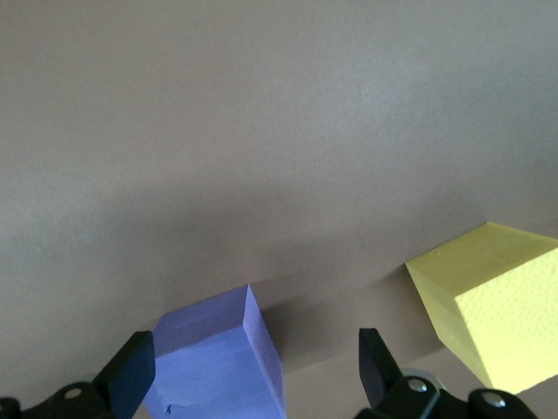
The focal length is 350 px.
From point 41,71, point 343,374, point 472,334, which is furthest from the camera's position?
point 343,374

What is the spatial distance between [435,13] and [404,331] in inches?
7.87

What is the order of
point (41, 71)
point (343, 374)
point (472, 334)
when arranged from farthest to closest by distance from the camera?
point (343, 374)
point (41, 71)
point (472, 334)

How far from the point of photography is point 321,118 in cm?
21.2

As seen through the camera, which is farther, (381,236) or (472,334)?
(381,236)

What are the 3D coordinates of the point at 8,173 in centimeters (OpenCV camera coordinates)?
(-16.5, -2.2, 21.0)

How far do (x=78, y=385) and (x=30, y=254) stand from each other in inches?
5.81

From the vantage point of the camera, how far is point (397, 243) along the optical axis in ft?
0.73

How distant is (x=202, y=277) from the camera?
22.2 centimetres

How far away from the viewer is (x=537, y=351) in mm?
168

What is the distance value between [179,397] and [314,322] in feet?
0.31

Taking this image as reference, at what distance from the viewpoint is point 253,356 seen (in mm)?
169

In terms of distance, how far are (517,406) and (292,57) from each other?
192mm

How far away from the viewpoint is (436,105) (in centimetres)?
21.3

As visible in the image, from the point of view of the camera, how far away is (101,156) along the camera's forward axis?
0.21 meters

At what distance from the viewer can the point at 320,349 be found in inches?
9.04

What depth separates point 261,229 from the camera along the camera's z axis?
0.22 m

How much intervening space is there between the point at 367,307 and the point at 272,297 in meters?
0.06

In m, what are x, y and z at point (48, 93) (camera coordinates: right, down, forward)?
(-0.137, -0.069, 0.205)

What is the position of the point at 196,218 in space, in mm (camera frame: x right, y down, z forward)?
(-52, 5, 217)

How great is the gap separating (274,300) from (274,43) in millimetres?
159

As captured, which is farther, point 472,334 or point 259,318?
point 259,318

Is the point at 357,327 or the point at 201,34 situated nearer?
the point at 201,34
